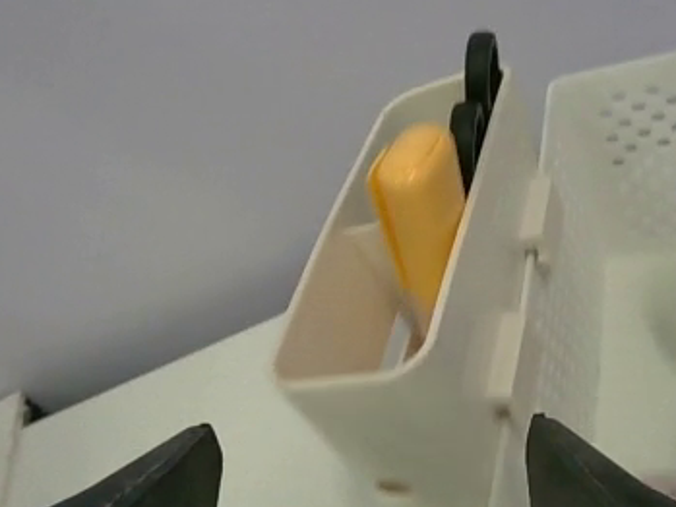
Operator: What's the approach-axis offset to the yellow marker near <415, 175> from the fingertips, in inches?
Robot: 2.4 in
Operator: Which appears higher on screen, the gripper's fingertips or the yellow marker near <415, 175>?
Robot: The yellow marker near <415, 175>
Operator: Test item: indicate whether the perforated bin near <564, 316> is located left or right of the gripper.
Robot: Right
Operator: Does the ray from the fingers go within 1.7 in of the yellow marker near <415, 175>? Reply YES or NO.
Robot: YES
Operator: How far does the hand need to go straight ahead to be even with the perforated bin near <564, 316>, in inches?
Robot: 3.5 in
